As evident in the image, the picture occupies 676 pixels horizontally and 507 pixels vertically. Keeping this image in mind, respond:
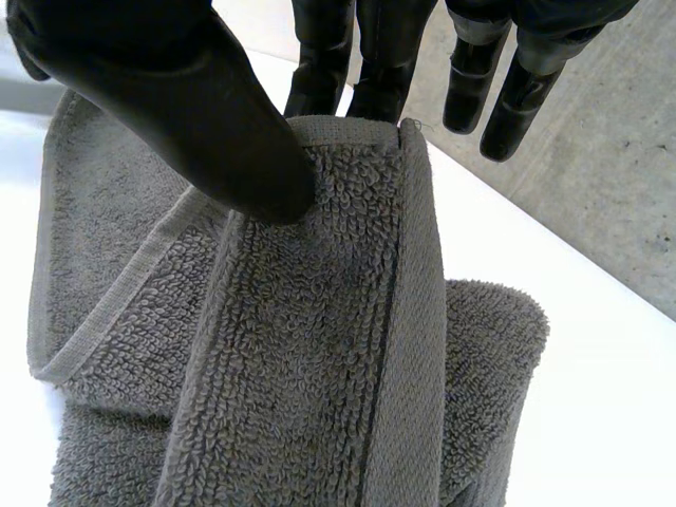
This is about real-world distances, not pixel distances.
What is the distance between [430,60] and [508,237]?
0.43 m

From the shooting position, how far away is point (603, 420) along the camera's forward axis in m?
0.32

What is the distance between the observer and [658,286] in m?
0.54

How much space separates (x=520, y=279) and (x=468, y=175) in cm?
30.2

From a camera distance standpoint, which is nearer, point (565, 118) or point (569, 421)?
point (569, 421)

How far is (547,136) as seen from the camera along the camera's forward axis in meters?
0.64

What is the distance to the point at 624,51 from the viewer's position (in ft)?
1.81

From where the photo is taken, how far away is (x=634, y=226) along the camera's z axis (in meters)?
0.56

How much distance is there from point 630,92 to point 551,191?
6.30 inches

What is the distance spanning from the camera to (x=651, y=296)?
21.40 inches

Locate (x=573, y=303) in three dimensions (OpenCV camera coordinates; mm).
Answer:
(265, 60, 460)

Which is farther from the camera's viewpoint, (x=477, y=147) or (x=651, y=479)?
(x=477, y=147)

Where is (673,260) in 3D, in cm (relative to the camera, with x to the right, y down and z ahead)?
(43.1, 1.3, 52.4)

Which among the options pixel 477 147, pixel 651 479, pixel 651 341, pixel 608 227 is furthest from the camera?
pixel 477 147

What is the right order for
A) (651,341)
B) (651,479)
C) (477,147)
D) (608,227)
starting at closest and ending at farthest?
(651,479)
(651,341)
(608,227)
(477,147)

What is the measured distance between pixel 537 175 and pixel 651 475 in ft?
1.51

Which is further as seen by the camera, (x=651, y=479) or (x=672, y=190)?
(x=672, y=190)

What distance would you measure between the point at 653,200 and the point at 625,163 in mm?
60

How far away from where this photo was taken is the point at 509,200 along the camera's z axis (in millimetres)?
687

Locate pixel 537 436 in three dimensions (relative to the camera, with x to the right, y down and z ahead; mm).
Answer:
(145, 134, 295)

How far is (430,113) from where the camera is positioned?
0.80 m

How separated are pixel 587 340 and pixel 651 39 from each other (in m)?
0.41

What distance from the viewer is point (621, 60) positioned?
1.824 ft
